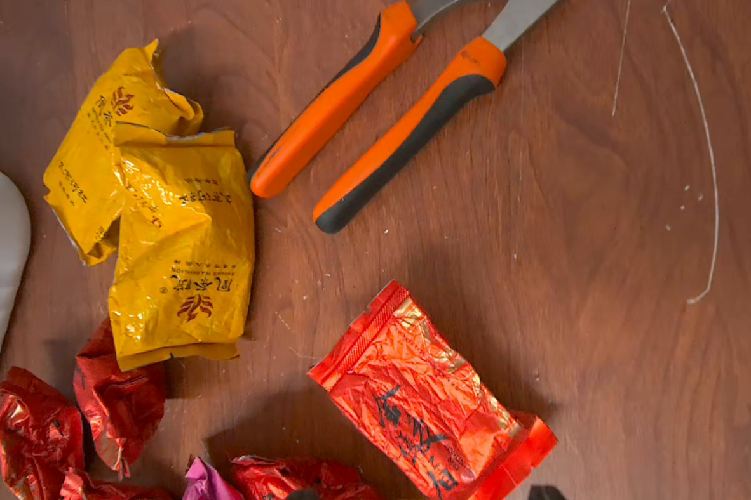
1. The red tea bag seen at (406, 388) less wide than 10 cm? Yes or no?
Yes
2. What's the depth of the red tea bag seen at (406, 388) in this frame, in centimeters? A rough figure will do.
The red tea bag seen at (406, 388) appears at a camera distance of 18 cm.
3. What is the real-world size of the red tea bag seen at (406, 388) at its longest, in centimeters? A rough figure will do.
The physical length of the red tea bag seen at (406, 388) comes to roughly 9 cm.
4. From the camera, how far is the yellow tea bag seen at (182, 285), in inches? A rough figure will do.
The depth of the yellow tea bag seen at (182, 285) is 8 in.
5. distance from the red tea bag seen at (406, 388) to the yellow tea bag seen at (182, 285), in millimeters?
The distance from the red tea bag seen at (406, 388) to the yellow tea bag seen at (182, 285) is 110 mm.
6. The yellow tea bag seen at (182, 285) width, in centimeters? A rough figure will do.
The width across the yellow tea bag seen at (182, 285) works out to 6 cm.
